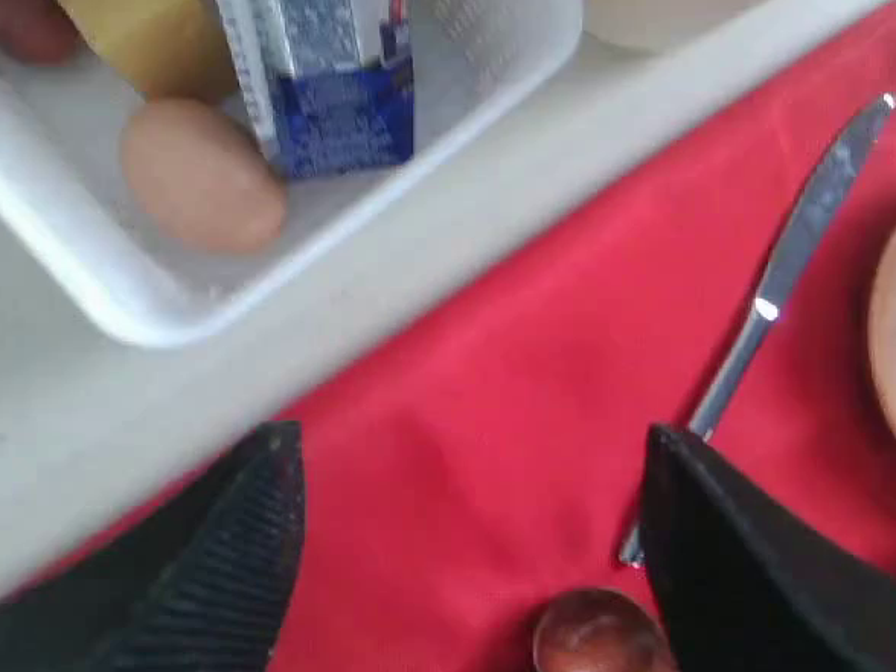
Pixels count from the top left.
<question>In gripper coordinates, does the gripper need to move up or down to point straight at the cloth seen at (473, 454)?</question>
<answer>You'd move down.</answer>
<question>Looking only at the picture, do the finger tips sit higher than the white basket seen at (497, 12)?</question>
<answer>No.</answer>
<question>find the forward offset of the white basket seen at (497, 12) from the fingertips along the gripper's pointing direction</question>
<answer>13.8 centimetres along the approach axis.</answer>
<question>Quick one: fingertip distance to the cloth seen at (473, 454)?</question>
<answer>Distance is 15.1 centimetres.</answer>
